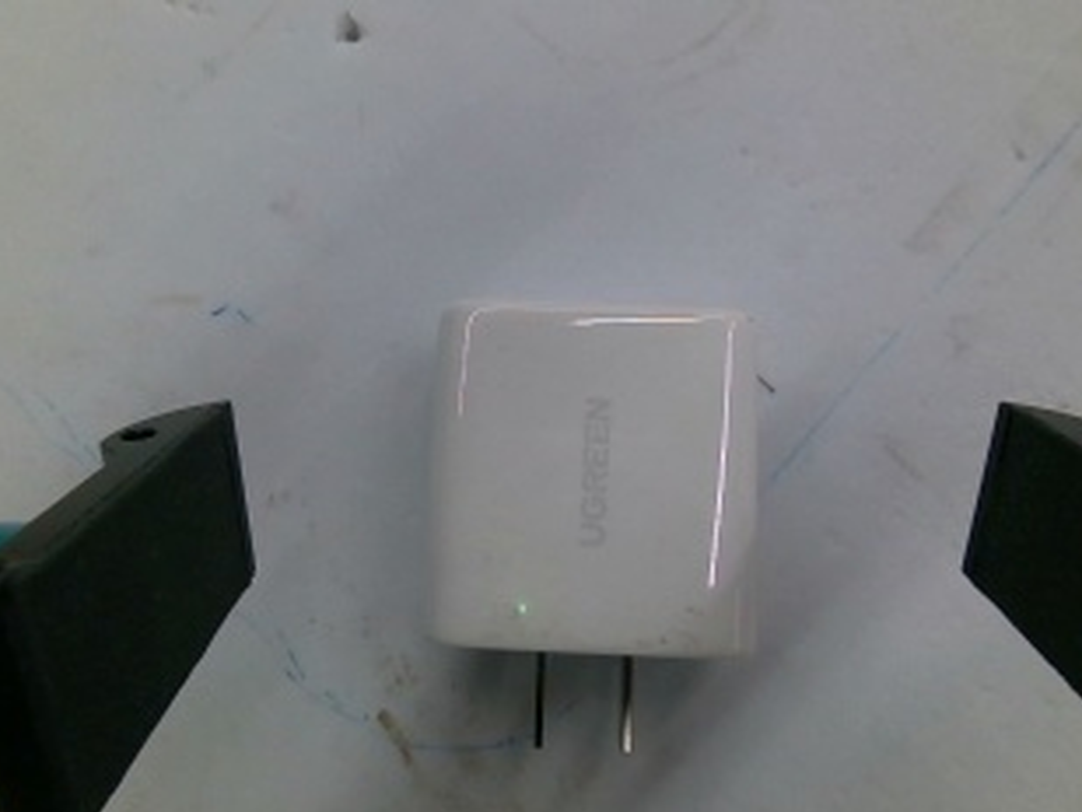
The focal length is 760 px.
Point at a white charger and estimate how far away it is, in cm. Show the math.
Location: (593, 446)
Edge pixels: (432, 528), (754, 528)
Size in the image = 754 - 432 = 322 px
Physical size ~ 4.5 cm
Depth = focal length * physical size / size in the image = 760 * 4.5 / 322 = 10.6 cm
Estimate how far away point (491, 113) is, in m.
0.139
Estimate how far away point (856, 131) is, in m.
0.138
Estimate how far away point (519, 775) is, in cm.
12.2
